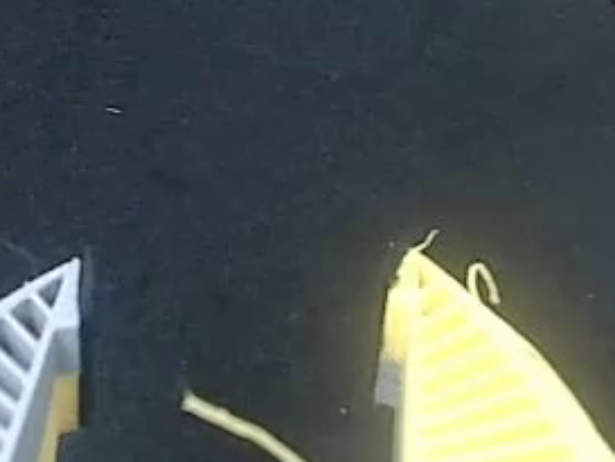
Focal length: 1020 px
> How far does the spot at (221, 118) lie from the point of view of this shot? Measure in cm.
About 27.3cm from the camera.
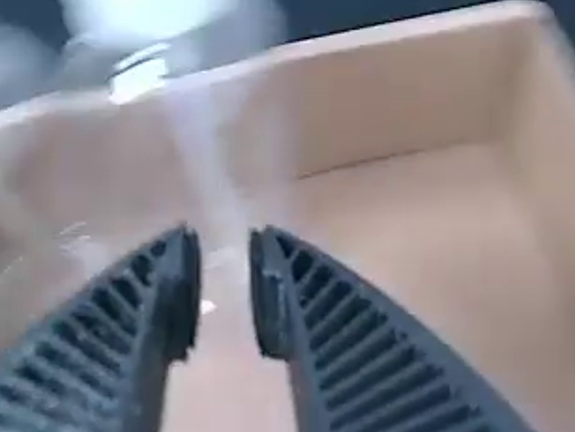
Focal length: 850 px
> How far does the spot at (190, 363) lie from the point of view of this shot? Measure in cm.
About 21.8cm from the camera.
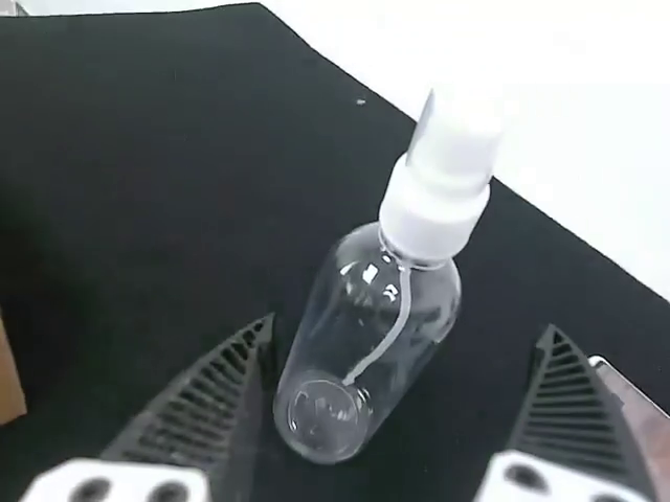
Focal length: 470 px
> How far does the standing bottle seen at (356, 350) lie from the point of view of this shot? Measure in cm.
About 13.7cm from the camera.
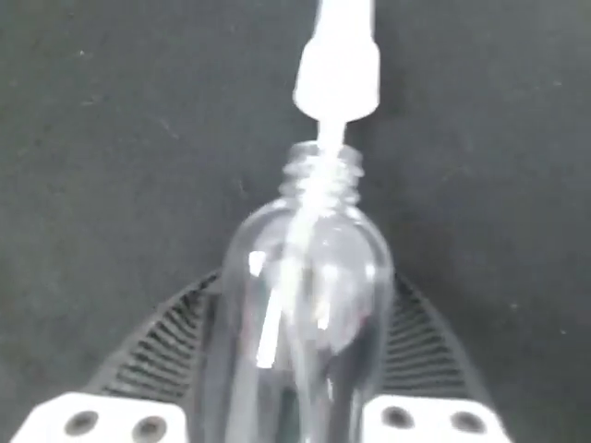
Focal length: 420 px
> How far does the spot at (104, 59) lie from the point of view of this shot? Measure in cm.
About 14.0cm from the camera.
